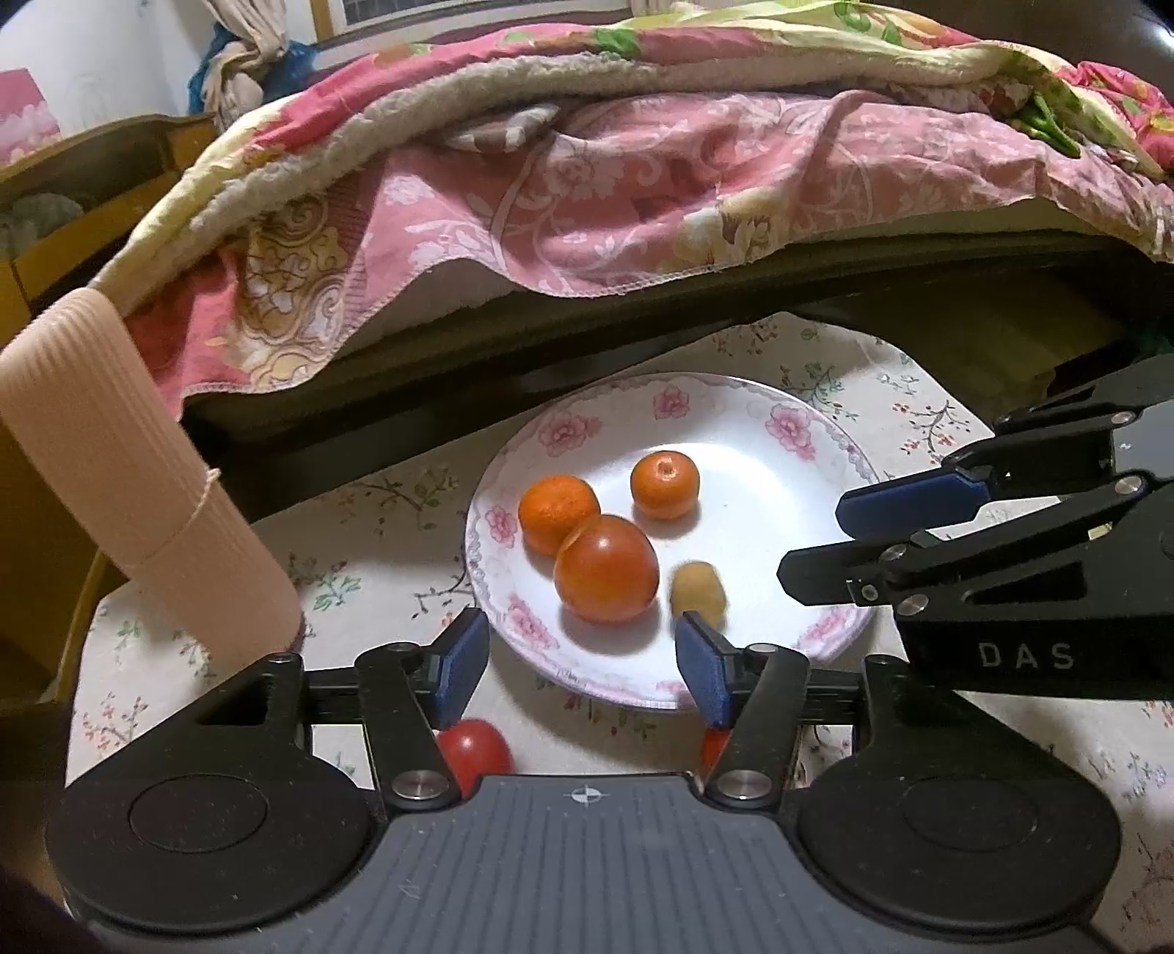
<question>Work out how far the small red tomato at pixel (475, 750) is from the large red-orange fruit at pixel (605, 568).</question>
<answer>8 cm</answer>
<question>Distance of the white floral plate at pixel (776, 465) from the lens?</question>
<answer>26 cm</answer>
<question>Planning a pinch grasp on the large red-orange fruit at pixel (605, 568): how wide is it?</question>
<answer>4 cm</answer>
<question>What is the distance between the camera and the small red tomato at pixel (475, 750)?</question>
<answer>17 cm</answer>
